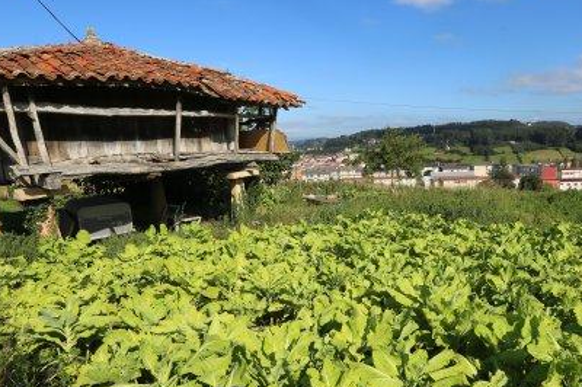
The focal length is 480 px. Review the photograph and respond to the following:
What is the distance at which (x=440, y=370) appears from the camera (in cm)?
261

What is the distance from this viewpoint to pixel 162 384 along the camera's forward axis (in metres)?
2.86

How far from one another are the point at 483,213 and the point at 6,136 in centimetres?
1274

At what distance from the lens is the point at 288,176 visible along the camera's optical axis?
29.9m

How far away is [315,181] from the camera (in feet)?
98.8

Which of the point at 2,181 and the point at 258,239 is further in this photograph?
the point at 2,181

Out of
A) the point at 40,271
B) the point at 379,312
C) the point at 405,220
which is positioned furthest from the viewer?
the point at 405,220

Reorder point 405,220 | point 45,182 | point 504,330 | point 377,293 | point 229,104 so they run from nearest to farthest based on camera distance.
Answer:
point 504,330 → point 377,293 → point 405,220 → point 45,182 → point 229,104

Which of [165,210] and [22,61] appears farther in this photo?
[165,210]

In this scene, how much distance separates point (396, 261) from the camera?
5.01m

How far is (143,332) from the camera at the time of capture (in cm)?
351

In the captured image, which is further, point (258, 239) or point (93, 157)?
point (93, 157)

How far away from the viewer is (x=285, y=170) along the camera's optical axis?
28127 millimetres

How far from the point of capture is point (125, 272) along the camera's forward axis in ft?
16.5

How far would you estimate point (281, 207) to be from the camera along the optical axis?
1723 centimetres

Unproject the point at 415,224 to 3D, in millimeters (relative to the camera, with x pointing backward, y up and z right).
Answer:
(-8122, -543, 2162)

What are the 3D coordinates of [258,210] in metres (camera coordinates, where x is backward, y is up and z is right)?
(-15.65, -0.55, -1.01)

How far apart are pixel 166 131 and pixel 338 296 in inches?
399

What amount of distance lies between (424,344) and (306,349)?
3.02 feet

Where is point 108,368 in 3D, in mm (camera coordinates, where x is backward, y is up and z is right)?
(-3149, -1118, -1148)

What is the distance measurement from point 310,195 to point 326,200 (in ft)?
6.48

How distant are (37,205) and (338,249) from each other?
11.8 m

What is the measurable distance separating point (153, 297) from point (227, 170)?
36.7 ft
